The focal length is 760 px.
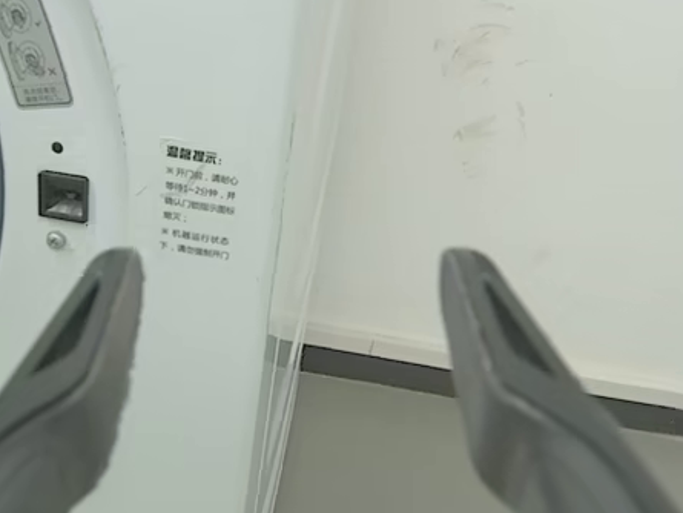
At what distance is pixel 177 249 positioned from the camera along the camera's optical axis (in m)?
0.319

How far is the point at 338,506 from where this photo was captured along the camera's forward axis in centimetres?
87.1

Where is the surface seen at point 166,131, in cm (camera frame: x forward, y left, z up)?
(29.6, 7.0, 5.0)

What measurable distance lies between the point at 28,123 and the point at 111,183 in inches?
1.76

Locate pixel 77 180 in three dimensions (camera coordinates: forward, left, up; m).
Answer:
(0.328, 0.118, 0.034)

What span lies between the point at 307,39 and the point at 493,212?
704 mm

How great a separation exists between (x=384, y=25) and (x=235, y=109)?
0.634 meters

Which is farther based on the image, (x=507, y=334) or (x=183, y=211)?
(x=183, y=211)

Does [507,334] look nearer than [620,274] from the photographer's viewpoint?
Yes

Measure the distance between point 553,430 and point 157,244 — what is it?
25.7cm

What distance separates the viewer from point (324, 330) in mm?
1060

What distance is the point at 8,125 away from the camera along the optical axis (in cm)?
32.1

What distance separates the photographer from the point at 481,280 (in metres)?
0.104

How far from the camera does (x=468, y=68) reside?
893 millimetres

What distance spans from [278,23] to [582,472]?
9.02 inches

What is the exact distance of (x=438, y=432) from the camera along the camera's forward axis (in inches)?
39.90

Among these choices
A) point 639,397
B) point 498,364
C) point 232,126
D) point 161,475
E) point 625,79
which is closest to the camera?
point 498,364

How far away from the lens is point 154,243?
1.044ft

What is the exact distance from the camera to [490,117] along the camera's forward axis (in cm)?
91.6

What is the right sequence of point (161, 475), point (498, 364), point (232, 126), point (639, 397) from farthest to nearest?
point (639, 397) > point (161, 475) > point (232, 126) > point (498, 364)

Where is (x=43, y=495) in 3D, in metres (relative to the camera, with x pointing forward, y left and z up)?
(0.078, 0.031, -0.025)

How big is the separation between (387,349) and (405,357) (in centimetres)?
2.8
